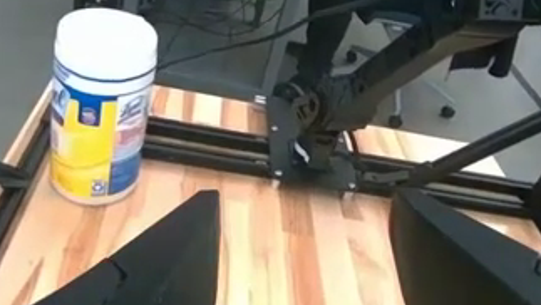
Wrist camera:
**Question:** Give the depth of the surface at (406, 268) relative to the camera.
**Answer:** approx. 9.9 centimeters

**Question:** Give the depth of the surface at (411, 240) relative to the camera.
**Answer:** approx. 9.6 centimeters

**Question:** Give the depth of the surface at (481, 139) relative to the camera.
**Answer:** approx. 76.7 centimeters

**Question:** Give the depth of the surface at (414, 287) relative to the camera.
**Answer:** approx. 9.6 centimeters

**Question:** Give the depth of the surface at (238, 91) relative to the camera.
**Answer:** approx. 232.2 centimeters

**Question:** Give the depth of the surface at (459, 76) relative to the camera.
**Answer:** approx. 319.5 centimeters

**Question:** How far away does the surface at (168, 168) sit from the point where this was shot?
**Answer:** approx. 74.0 centimeters

